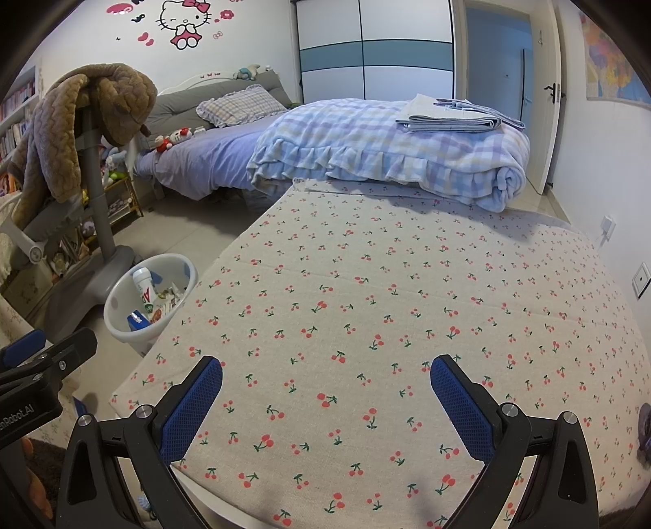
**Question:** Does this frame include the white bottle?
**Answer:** yes

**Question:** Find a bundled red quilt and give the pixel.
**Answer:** bundled red quilt not found

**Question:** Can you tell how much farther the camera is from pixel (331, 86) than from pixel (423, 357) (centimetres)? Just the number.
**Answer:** 181.9

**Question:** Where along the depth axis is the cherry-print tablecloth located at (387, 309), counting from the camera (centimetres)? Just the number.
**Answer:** 27.2

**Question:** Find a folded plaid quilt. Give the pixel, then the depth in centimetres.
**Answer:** (391, 151), 42.6 cm

